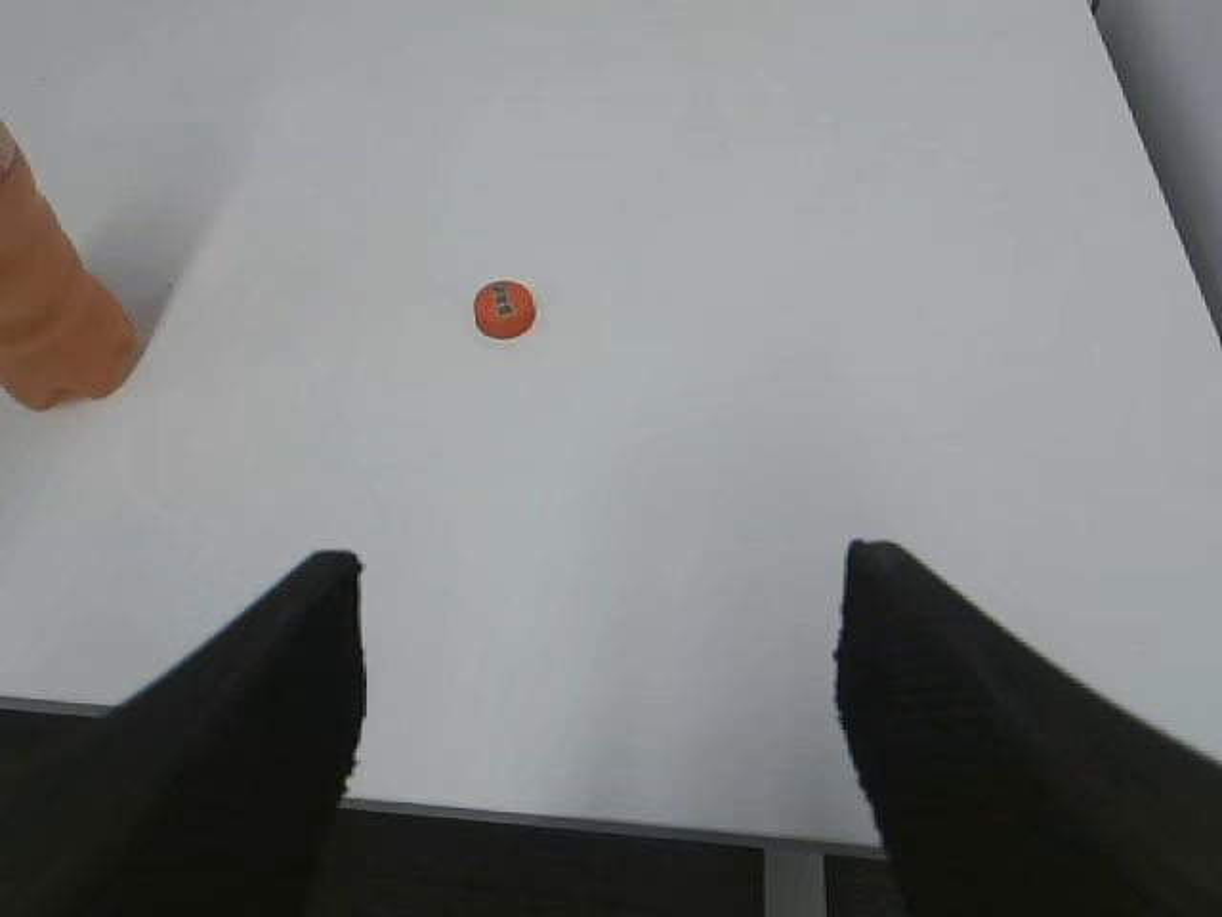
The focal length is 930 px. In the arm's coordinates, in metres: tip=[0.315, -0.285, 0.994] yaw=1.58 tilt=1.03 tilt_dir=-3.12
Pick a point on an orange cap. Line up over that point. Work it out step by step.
Orange cap: pixel (503, 304)
Spot straight below the gripper: (605, 903)
Offset right in the picture ≈ -0.047 m
Offset up in the picture ≈ 0.261 m
Picture right, in the arm's axes = (cos(yaw), sin(yaw)) = (cos(1.58), sin(1.58)) = (-0.009, 1.000)
Picture up, in the arm's axes = (-sin(yaw), cos(yaw)) = (-1.000, -0.009)
Move = offset right × picture right + offset up × picture up = -0.047 × (-0.009, 1.000) + 0.261 × (-1.000, -0.009) = (-0.261, -0.049) m
Target = tip + move = (0.315, -0.285) + (-0.261, -0.049) = (0.054, -0.334) m
Length of the move = √((-0.261)² + (-0.049)²) = 0.266 m
Lined up to begin with (within 0.02 m)? 0.266 ≥ 0.02, so no
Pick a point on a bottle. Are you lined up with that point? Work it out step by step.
Bottle: pixel (65, 333)
Spot straight below the gripper: (605, 903)
Offset right in the picture ≈ -0.231 m
Offset up in the picture ≈ 0.221 m
Picture right, in the arm's axes = (cos(yaw), sin(yaw)) = (cos(1.58), sin(1.58)) = (-0.009, 1.000)
Picture up, in the arm's axes = (-sin(yaw), cos(yaw)) = (-1.000, -0.009)
Move = offset right × picture right + offset up × picture up = -0.231 × (-0.009, 1.000) + 0.221 × (-1.000, -0.009) = (-0.219, -0.233) m
Target = tip + move = (0.315, -0.285) + (-0.219, -0.233) = (0.096, -0.518) m
Length of the move = √((-0.219)² + (-0.233)²) = 0.320 m
Lined up (within 0.02 m)? 0.320 ≥ 0.02, so no
